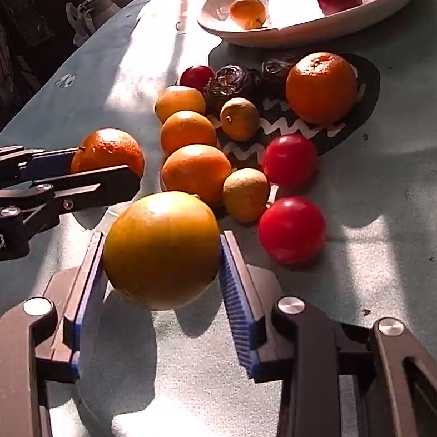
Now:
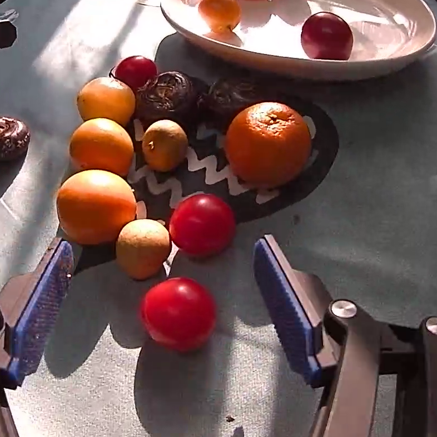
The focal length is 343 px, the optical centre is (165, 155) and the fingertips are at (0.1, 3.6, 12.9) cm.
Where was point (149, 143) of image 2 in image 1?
[226, 118]
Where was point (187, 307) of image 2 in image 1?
[298, 217]
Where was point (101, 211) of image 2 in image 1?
[202, 171]
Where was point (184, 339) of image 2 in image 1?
[304, 246]
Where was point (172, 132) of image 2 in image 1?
[242, 103]
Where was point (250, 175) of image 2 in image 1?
[316, 116]
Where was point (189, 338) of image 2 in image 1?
[308, 245]
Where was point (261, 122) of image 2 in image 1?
[308, 67]
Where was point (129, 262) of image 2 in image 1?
[238, 204]
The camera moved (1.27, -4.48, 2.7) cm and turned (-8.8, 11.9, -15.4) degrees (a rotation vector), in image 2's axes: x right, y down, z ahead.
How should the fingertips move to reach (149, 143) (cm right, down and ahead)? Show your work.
Same point in image 1: (226, 118)
Lens distortion: small
With the camera's turn undone = (226, 118) rotated by (8.8, -11.9, 15.4) degrees = (170, 73)
Disparity in y = 73 - 143 = -70 px
Pixels from centre = 73 - 155 = -82 px
Depth = (focal length · move down - pixels from centre · move ahead) / disparity = (343 · (-4.48) - (-82) · 2.7) / (-70) = (-1536.64 - (-221.4)) / (-70) = -1315.24 / (-70) = 18.8 cm
Right of the camera = (x - centre x) · depth / focal length = (149 - 165) · 18.8 / 343 = -0.9 cm
Down from the camera = (y - centre y) · depth / focal length = (143 - 155) · 18.8 / 343 = -0.7 cm
From the fingertips = (right, down, depth) - fingertips = (-0.9, -0.7, 18.8) - (0.1, 3.6, 12.9) = (-1.0, -4.3, 5.9) cm
Between the fingers? no
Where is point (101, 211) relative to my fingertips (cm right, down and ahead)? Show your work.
Same point in image 1: (202, 171)
Lens distortion: small
With the camera's turn undone = (202, 171) rotated by (8.8, -11.9, 15.4) degrees = (133, 118)
Disparity in y = 118 - 211 = -93 px
Pixels from centre = 118 - 155 = -37 px
Depth = (focal length · move down - pixels from centre · move ahead) / disparity = (343 · (-4.48) - (-37) · 2.7) / (-93) = (-1536.64 - (-99.9)) / (-93) = -1436.74 / (-93) = 15.4 cm
Right of the camera = (x - centre x) · depth / focal length = (101 - 165) · 15.4 / 343 = -2.9 cm
Down from the camera = (y - centre y) · depth / focal length = (211 - 155) · 15.4 / 343 = 2.5 cm
From the fingertips = (right, down, depth) - fingertips = (-2.9, 2.5, 15.4) - (0.1, 3.6, 12.9) = (-3.0, -1.1, 2.5) cm
Between the fingers? no
